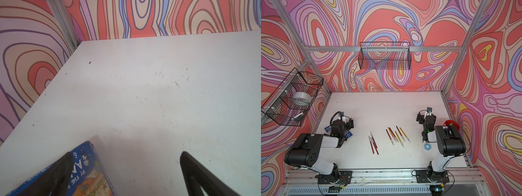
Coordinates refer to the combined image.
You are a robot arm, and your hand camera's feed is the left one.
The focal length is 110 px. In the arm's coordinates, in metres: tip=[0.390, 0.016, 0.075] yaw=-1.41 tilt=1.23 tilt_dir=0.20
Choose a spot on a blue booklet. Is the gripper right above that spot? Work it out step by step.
Blue booklet: pixel (90, 178)
Where the gripper would land: (131, 173)
Error right in the image ≈ -0.043 m
Error up in the image ≈ -0.007 m
Image right, in the arm's axes = (cos(yaw), sin(yaw)) = (cos(-1.41), sin(-1.41)) = (0.160, -0.987)
Image up, in the arm's axes = (-sin(yaw), cos(yaw)) = (0.987, 0.160)
Move = error right × image right + error up × image up = -0.043 × (0.160, -0.987) + (-0.007) × (0.987, 0.160) = (-0.014, 0.041) m
Target = tip + move = (0.390, 0.016) + (-0.014, 0.041) = (0.376, 0.057) m
Length of the move = √((-0.014)² + 0.041²) = 0.043 m
Lined up (within 0.02 m)? 0.043 ≥ 0.02, so no
